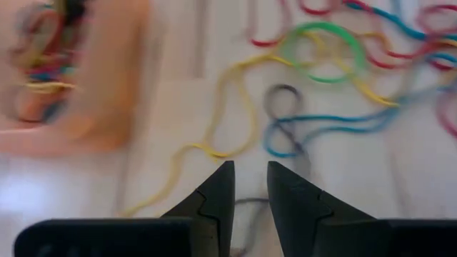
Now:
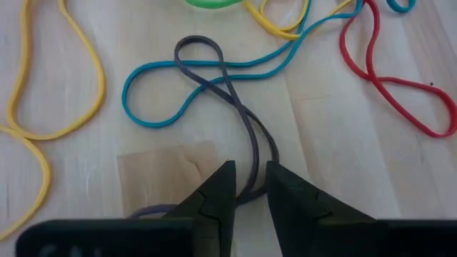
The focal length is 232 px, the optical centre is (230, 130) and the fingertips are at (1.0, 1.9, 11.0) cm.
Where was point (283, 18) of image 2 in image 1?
[382, 90]
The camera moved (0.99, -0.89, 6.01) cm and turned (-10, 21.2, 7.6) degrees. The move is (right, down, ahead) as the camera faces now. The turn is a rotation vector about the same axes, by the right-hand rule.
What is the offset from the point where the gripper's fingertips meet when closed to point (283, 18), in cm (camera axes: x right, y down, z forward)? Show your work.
Same point in image 1: (382, 90)
Lens distortion: small
Corrected for the turn = (382, 90) rotated by (10, -21.2, -7.6) degrees = (276, 43)
Shift in y = 43 - 18 = 25 px
Pixels from centre = 43 - 130 = -87 px
Depth = (focal length * move down - pixels from centre * move ahead) / shift = (232 * (-0.89) - (-87) * 6.01) / 25 = (-206.48 - (-522.87)) / 25 = 316.39 / 25 = 12.7 cm
Right of the camera = (x - centre x) * depth / focal length = (283 - 230) * 12.7 / 232 = 2.9 cm
Down from the camera = (y - centre y) * depth / focal length = (18 - 130) * 12.7 / 232 = -6.1 cm
From the fingertips = (right, down, depth) - fingertips = (2.9, -6.1, 12.7) - (1.0, 1.9, 11.0) = (1.9, -8.0, 1.7) cm
Is that point where the fingertips would close? no
